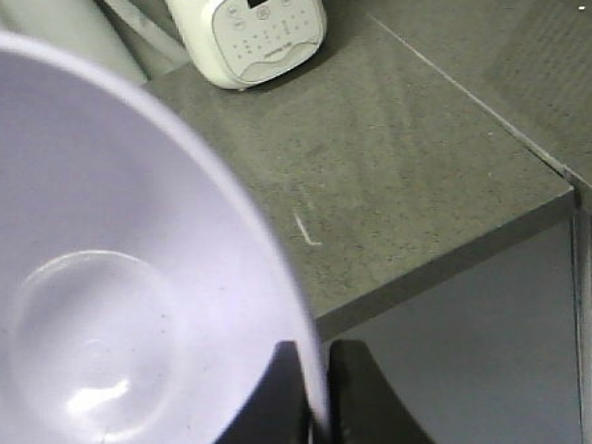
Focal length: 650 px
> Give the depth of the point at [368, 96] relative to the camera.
86.1 cm
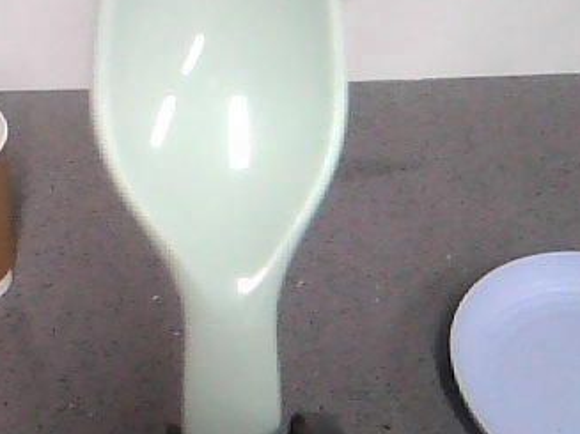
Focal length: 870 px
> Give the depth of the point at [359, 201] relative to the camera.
72.5 cm
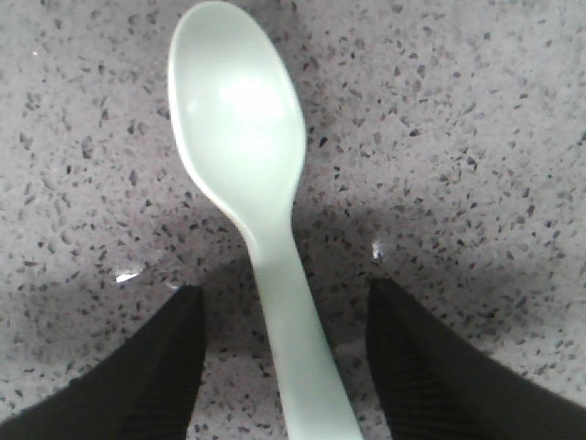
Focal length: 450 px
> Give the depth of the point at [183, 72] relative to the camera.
11.0 cm
